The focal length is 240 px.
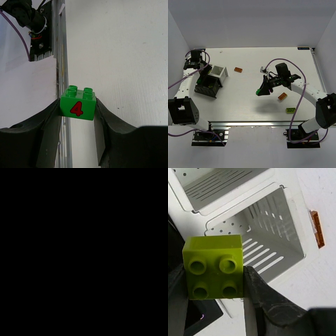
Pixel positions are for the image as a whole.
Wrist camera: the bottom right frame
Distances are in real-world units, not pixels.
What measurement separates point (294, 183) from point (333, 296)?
0.342 meters

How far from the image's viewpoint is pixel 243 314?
15.58 inches

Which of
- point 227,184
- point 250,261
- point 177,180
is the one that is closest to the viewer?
point 177,180

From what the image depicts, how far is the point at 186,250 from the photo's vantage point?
0.423 feet

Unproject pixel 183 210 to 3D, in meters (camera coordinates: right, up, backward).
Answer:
(-0.048, 0.029, -0.165)

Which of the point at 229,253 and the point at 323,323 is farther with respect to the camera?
the point at 229,253

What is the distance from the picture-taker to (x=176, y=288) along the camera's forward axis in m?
0.105

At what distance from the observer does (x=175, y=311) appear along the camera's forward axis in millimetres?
102

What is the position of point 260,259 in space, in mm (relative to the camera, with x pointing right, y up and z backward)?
(9, -8, -259)

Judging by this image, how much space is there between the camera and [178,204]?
16.2 cm

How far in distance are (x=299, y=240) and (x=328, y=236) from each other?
221 mm

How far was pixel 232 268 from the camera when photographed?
0.441 ft

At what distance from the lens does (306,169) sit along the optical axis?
0.362 metres

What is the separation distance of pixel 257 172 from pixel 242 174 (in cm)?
2.0

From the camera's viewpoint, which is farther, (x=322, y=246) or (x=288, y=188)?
(x=322, y=246)

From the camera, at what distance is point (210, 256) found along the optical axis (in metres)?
0.131

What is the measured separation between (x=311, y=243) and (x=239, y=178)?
3.63 inches
